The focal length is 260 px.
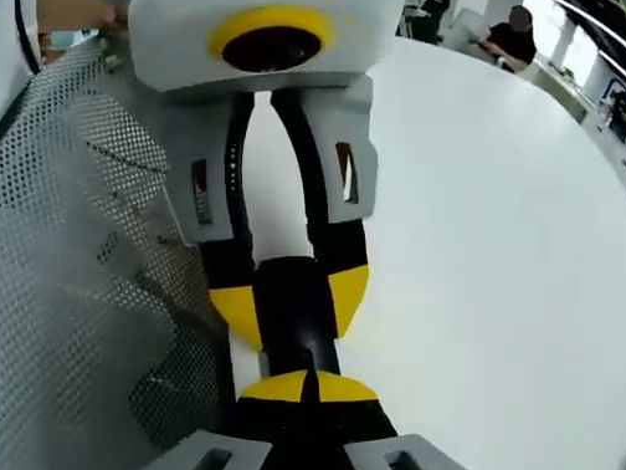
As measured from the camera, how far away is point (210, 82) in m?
0.08

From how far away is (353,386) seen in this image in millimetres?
87

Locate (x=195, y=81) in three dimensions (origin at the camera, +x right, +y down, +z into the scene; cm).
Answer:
(-3.7, -5.0, 6.8)

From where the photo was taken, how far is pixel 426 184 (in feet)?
0.74

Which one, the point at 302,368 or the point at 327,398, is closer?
the point at 327,398

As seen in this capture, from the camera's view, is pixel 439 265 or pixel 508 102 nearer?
pixel 439 265

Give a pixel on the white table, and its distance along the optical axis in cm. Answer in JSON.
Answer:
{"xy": [504, 249], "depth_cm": 19.4}

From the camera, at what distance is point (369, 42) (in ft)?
0.19

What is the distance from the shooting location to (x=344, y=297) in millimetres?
135

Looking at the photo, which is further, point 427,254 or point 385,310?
point 427,254

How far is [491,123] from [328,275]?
0.39 m

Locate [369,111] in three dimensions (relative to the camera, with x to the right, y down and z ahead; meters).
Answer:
(0.025, -0.055, 0.106)

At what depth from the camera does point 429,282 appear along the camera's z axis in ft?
0.57

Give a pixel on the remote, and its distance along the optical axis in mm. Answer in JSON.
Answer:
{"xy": [297, 305], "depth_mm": 149}

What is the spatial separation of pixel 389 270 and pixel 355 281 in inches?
2.21

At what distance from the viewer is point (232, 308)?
127 mm

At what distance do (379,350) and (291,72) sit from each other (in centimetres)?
15.3

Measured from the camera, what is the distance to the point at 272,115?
0.27 metres

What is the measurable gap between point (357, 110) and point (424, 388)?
162 mm
